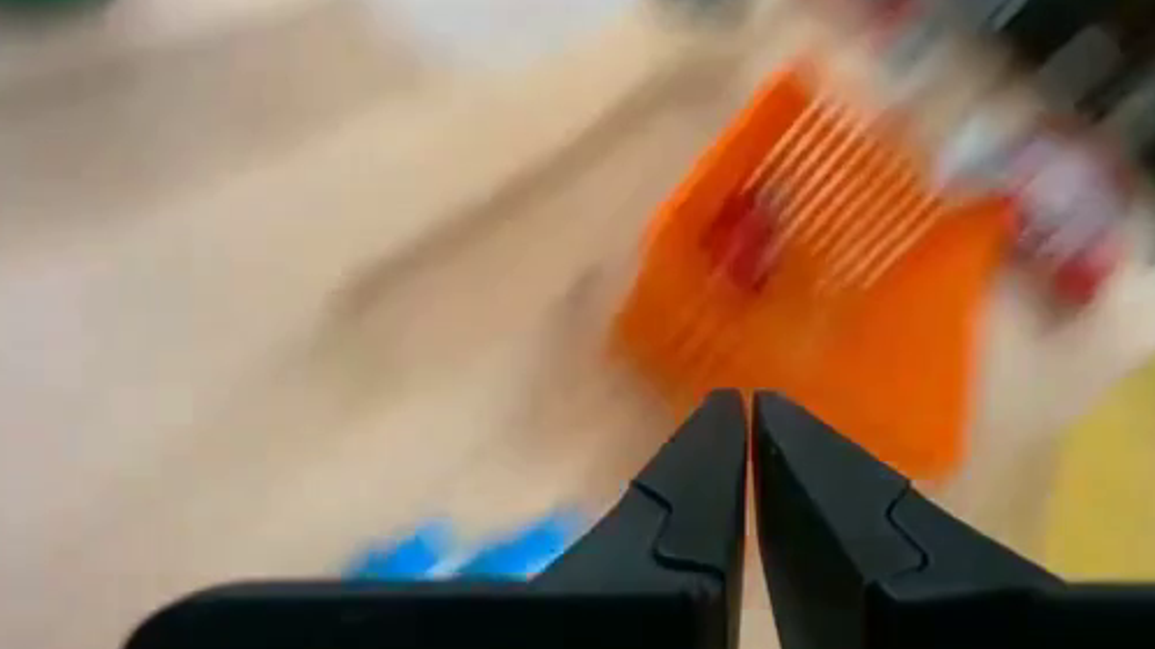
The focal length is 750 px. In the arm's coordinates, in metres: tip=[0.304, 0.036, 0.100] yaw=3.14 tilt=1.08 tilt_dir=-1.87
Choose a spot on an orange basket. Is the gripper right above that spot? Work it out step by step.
Orange basket: at (817, 270)
Spot straight below the gripper: (506, 609)
Offset right in the picture ≈ 0.114 m
Offset up in the picture ≈ 0.151 m
Picture right, in the arm's axes = (cos(yaw), sin(yaw)) = (cos(3.14), sin(3.14)) = (-1.000, 0.002)
Picture up, in the arm's axes = (-sin(yaw), cos(yaw)) = (-0.002, -1.000)
Move = offset right * picture right + offset up * picture up = 0.114 * (-1.000, 0.002) + 0.151 * (-0.002, -1.000) = (-0.114, -0.151) m
New position = tip + move = (0.304, 0.036) + (-0.114, -0.151) = (0.190, -0.115) m
Length of the move = sqrt((-0.114)^2 + (-0.151)^2) = 0.189 m
Lined up (within 0.02 m)? 0.189 >= 0.02, so no
